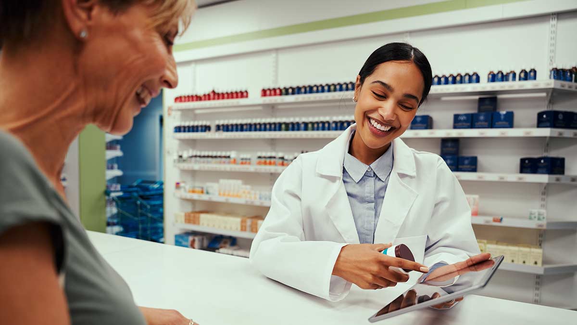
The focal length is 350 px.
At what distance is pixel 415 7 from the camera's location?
3688 mm

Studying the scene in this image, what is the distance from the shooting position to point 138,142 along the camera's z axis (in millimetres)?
9094

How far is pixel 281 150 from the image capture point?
4.44 m

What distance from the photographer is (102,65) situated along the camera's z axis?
1.54 feet

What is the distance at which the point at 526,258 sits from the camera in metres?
3.05

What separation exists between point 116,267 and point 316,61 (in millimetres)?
3499

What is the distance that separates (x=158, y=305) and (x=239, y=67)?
13.8 ft

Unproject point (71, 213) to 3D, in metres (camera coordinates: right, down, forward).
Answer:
(-0.28, 0.06, 0.45)

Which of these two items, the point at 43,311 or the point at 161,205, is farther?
the point at 161,205

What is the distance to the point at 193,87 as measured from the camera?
5242 mm

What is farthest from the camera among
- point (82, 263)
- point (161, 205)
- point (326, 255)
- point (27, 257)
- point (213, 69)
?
point (161, 205)

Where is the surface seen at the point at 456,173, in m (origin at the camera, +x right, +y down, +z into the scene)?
(1.53, 0.10, 3.20)

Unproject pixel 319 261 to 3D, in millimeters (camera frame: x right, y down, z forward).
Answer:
(100, 316, 1119)

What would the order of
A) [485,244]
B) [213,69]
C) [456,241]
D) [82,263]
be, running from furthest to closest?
1. [213,69]
2. [485,244]
3. [456,241]
4. [82,263]

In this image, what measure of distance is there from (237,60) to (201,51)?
0.60 m

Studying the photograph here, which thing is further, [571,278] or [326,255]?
[571,278]

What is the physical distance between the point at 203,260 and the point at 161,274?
0.20 meters

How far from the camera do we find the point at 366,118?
1.50 m

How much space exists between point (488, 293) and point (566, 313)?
284 cm

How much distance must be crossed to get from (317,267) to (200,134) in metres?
3.80

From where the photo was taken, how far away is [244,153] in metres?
4.68

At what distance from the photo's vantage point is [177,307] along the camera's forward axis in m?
1.00

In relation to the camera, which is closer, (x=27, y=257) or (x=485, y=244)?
(x=27, y=257)
